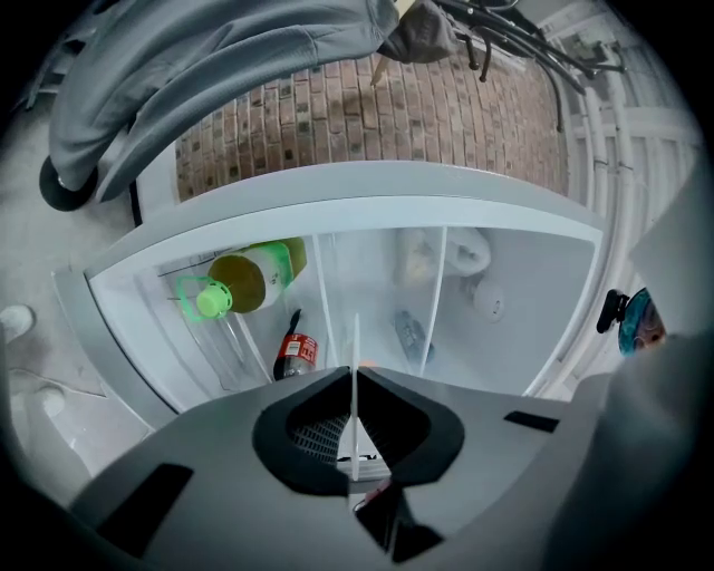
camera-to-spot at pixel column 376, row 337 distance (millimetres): 589
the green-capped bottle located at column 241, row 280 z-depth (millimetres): 183
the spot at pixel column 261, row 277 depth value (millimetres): 199
